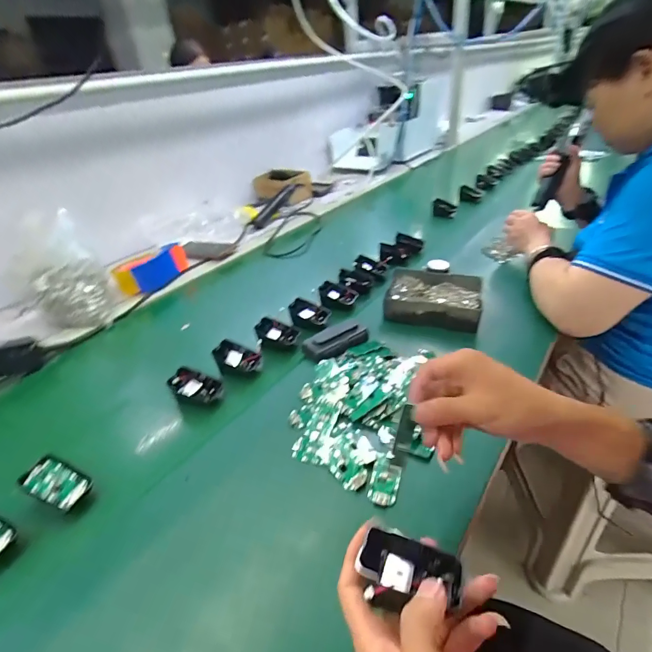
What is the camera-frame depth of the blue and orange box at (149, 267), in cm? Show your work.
Edges: (116, 285), (186, 257)
Actual span parallel to the image plane ≈ 16.6 cm
Span in pixels = √((186 − 116)² + (285 − 257)²) = 75 px
Focal length ≈ 400 px
Distance = focal length × actual span / span in pixels = 400 × 16.6 / 75 = 88.5 cm
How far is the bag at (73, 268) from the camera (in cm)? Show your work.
Edges: (45, 235), (107, 325)
Actual span parallel to the image plane ≈ 20.4 cm
Span in pixels = √((107 − 45)² + (325 − 235)²) = 109 px
Distance = focal length × actual span / span in pixels = 400 × 20.4 / 109 = 74.9 cm
